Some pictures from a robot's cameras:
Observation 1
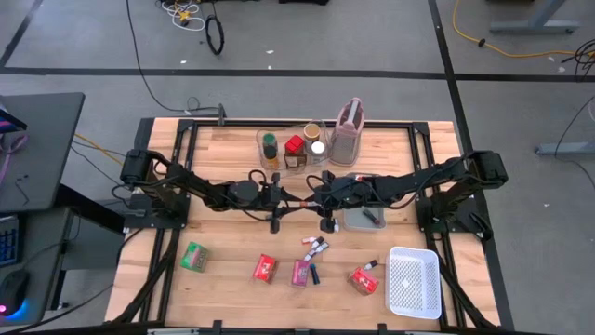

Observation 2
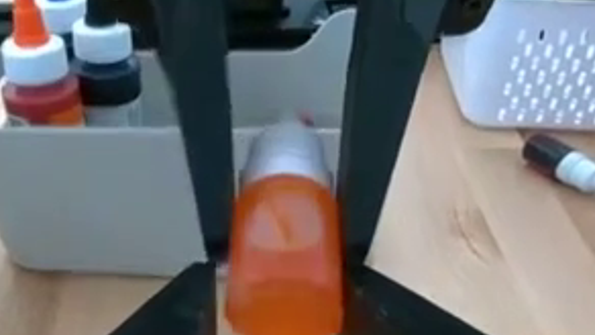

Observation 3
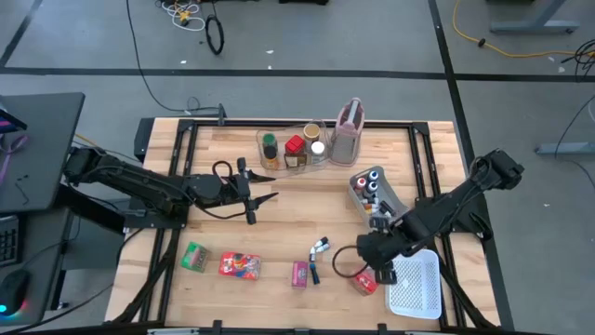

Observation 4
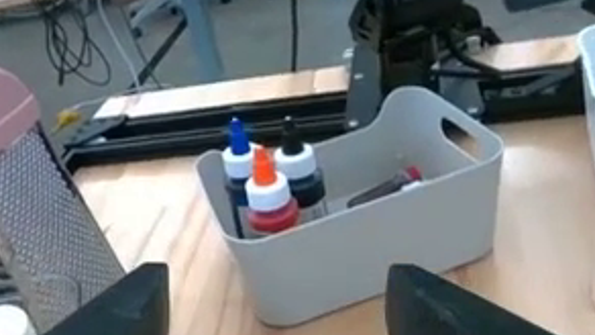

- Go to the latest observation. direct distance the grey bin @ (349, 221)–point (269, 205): 0.050 m.
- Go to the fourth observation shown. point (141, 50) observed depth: 3.342 m.
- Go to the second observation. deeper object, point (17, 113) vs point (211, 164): Point (17, 113).
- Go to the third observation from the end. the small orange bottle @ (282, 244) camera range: 0.095 m.
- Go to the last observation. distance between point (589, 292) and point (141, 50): 3.150 m.
